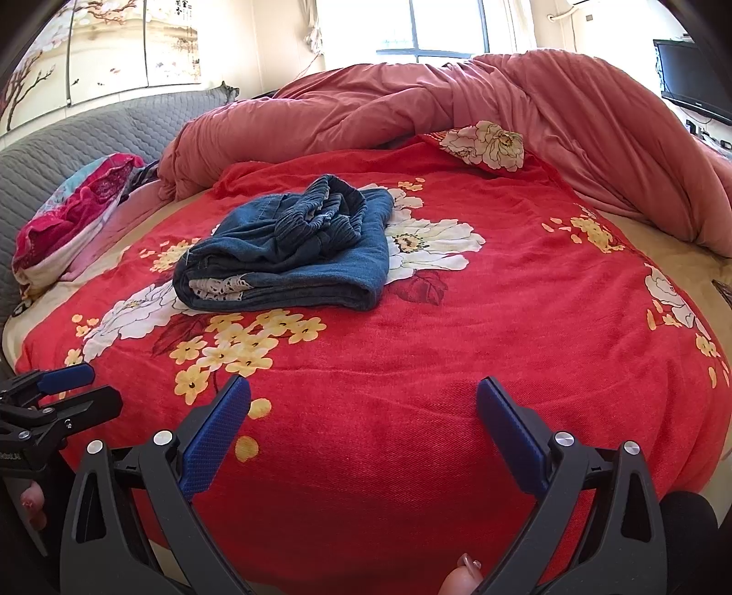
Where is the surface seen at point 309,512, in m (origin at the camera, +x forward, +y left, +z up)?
(0.088, 0.021, -0.084)

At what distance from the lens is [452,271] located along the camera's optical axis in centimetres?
21.2

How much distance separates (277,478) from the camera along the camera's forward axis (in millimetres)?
97

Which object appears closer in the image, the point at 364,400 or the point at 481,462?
the point at 481,462

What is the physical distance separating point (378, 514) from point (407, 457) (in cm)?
2.7

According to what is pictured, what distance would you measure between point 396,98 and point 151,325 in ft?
1.92

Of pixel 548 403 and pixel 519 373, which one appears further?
pixel 519 373

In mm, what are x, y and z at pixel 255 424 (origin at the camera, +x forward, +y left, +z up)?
(114, 50, -57)

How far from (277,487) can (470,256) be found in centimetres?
22.1

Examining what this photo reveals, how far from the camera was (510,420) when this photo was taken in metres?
0.08

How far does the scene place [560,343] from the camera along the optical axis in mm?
131

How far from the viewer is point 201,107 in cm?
124.1

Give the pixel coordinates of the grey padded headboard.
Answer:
(69, 137)

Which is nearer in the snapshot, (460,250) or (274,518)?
(274,518)

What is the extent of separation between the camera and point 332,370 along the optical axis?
0.14 meters

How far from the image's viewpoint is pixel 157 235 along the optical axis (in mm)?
402

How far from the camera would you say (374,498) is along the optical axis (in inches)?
3.49

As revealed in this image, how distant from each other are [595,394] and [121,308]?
0.41m
